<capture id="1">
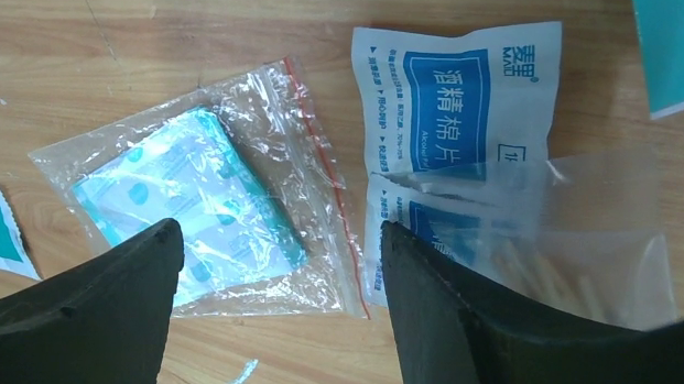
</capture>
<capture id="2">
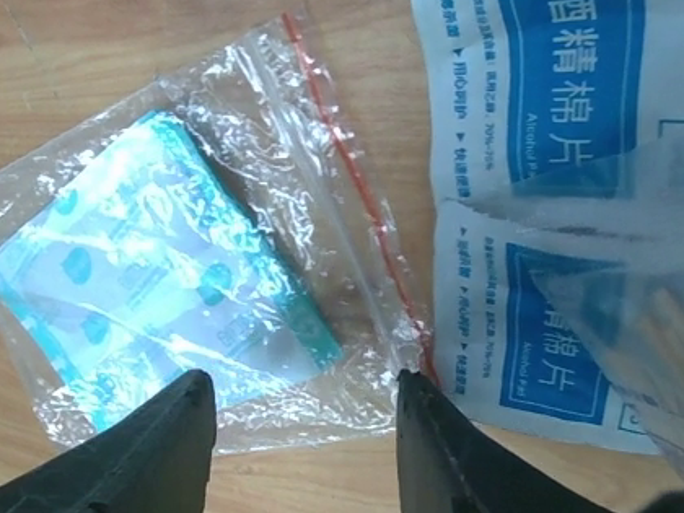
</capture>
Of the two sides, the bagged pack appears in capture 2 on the left.
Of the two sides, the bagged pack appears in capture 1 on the left.
